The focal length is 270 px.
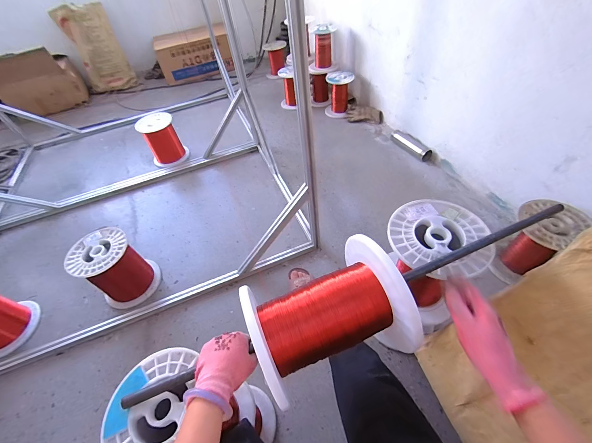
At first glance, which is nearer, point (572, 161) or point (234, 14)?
point (572, 161)

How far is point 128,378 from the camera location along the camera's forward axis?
440 millimetres

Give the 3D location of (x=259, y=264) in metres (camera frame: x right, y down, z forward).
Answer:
(-0.141, 0.169, 1.057)

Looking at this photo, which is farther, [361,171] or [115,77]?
[115,77]

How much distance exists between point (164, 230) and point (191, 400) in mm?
1026

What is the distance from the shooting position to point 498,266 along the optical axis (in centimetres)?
95.5

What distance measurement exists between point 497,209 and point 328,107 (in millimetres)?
1139

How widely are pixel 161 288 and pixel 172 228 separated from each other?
316mm

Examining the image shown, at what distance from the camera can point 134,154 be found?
1.67 m

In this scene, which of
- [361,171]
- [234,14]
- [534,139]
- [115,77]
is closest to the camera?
[534,139]

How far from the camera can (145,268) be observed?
3.458 feet

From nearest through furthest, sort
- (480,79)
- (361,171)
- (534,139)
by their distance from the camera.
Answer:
(534,139) → (480,79) → (361,171)

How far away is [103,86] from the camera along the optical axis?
88.35 inches

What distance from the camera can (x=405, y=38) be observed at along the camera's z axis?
4.157 ft

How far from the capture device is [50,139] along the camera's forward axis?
6.034 ft

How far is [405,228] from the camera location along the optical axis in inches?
23.13

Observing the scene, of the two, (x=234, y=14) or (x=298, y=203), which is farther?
(x=234, y=14)

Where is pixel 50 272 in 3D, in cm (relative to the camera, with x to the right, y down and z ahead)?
(-105.8, 22.2, 117.0)

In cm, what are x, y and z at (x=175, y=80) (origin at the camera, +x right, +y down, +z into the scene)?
(-99.3, -116.6, 224.1)

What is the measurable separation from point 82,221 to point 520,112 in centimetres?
189.9

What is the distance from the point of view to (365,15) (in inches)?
57.13

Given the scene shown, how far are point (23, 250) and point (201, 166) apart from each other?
0.89m

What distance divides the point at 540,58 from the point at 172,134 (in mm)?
1575
